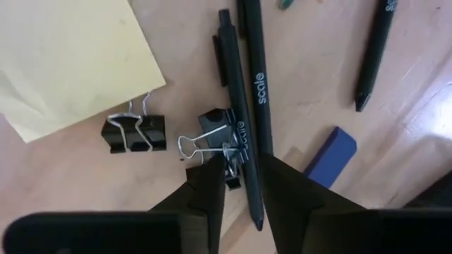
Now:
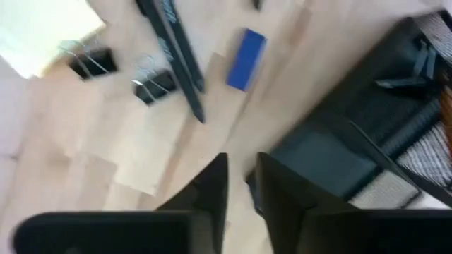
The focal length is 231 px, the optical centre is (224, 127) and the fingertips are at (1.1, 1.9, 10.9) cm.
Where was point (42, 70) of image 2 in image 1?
[55, 128]
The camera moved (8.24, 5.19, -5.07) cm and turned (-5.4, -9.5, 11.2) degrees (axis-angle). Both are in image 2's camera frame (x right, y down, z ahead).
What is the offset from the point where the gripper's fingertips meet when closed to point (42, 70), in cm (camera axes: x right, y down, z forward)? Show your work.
Same point in image 1: (55, 128)
Lens distortion: small
Without the rotation = (55, 128) rotated by (5.4, 9.5, -11.2) degrees = (109, 133)
Disparity in x = 109 - 42 = 67 px
Pixels from centre = 109 - 224 = -115 px
Depth = (focal length × move right - pixels from centre × move ahead) / disparity = (231 × 8.24 - (-115) × (-5.07)) / 67 = (1903.44 - 583.05) / 67 = 1320.39 / 67 = 19.7 cm
Right of the camera ≈ -15.7 cm
Down from the camera ≈ -4.9 cm
From the fingertips = (right, down, depth) - fingertips = (-15.7, -4.9, 19.7) - (1.1, 1.9, 10.9) = (-16.8, -6.8, 8.8) cm
Is that point where the fingertips would close? no
